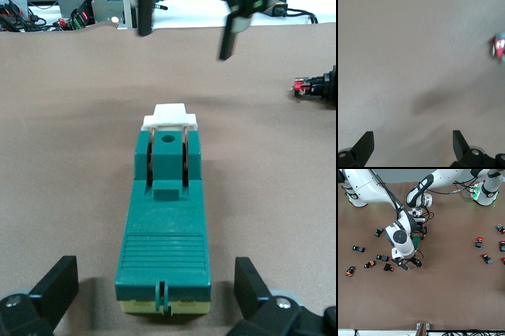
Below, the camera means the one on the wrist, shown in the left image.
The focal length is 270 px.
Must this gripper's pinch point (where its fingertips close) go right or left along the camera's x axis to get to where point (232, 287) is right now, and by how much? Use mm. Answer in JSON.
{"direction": "right", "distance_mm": 42}

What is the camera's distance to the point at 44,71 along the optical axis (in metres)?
0.422

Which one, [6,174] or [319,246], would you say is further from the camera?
[6,174]

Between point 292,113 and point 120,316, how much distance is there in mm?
267

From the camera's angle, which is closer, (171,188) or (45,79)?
(171,188)

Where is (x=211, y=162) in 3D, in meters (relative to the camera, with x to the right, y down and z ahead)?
(0.038, -0.005, 0.237)

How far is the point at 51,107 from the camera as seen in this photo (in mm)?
327

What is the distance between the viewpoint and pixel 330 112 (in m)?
0.300

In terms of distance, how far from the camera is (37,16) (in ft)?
2.469

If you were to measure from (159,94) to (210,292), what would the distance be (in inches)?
10.69

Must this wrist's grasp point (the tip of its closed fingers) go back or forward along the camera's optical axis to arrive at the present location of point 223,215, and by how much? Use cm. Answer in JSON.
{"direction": "forward", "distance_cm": 2.5}

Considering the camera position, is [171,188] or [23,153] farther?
[23,153]

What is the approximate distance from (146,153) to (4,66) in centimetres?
41.0

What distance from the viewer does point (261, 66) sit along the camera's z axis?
0.420 metres

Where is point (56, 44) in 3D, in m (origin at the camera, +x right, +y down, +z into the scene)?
(-0.221, -0.244, 0.540)

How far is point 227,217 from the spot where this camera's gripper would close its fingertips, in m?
0.062

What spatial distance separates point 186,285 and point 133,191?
64 mm

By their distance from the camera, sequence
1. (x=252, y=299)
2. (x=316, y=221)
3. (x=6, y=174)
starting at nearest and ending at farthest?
(x=252, y=299) < (x=316, y=221) < (x=6, y=174)

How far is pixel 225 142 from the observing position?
0.260m

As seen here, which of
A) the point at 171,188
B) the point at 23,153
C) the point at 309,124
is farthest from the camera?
the point at 309,124

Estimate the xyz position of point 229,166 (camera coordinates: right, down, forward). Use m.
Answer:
(0.053, -0.001, 0.231)

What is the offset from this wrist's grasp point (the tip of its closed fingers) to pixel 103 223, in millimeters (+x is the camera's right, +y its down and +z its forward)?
(-37, -26, 23)

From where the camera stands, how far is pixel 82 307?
143mm

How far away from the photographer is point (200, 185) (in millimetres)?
164

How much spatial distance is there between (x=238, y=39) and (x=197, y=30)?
105 millimetres

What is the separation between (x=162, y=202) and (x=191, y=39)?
48.5 cm

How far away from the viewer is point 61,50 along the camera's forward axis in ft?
1.660
